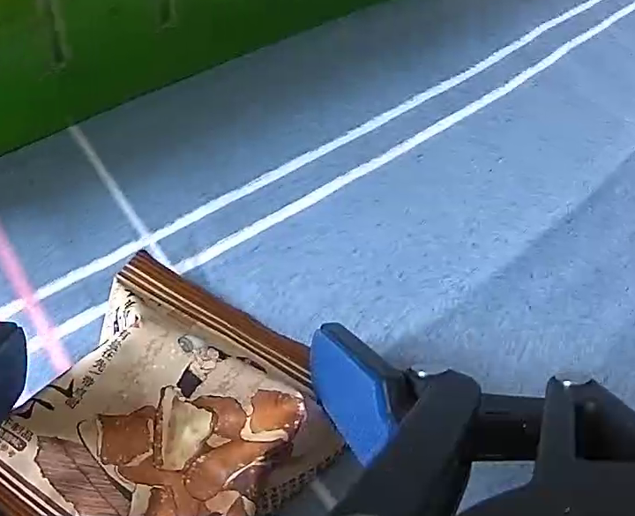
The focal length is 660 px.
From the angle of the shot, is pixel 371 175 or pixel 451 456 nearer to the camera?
pixel 451 456

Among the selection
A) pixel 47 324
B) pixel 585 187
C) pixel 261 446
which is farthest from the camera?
pixel 585 187

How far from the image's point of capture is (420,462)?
81 millimetres

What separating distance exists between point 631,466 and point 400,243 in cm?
12.3

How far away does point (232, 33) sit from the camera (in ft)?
0.712

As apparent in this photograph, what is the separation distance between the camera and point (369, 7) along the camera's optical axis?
25.0 centimetres

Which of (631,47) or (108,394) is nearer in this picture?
(108,394)

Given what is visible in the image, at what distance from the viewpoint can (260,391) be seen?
144 mm

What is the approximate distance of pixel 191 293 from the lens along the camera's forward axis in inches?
6.48

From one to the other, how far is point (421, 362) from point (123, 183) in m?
0.102

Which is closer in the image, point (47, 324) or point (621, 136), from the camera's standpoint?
point (47, 324)

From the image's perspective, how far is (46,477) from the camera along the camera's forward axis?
0.130 m

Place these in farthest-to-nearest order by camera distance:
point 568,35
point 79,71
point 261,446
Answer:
point 568,35, point 79,71, point 261,446

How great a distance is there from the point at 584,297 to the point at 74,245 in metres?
0.152

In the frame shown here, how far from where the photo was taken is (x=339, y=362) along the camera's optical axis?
0.421 feet

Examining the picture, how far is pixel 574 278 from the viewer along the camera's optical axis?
0.635ft

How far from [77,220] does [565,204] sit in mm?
155

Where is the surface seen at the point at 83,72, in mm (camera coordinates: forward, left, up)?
(189, 71, 57)

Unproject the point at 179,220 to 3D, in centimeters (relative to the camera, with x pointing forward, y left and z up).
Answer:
(18.9, 4.0, 1.1)

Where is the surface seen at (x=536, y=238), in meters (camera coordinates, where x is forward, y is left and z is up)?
(0.200, -0.069, 0.005)

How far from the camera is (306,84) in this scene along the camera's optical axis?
0.223 metres

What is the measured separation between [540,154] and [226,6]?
0.118 m

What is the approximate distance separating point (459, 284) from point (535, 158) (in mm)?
61
